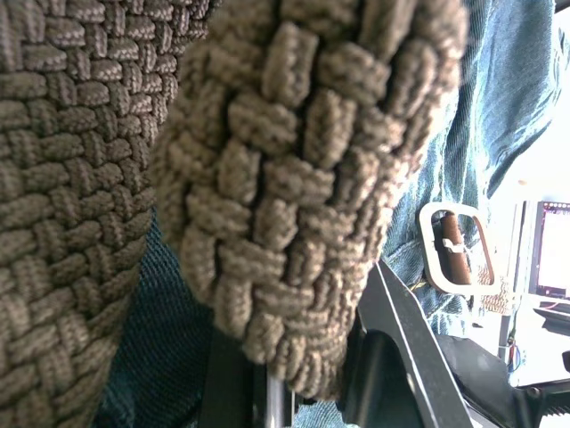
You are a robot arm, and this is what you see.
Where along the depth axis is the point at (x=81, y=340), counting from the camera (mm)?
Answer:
66 millimetres
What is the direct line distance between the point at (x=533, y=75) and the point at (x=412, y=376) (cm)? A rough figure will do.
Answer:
33 centimetres
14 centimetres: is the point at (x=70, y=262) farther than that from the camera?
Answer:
no
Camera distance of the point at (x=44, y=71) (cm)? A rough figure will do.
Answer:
6 centimetres
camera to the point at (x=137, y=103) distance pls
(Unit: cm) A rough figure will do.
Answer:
8 centimetres
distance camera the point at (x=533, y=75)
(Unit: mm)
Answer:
288 millimetres
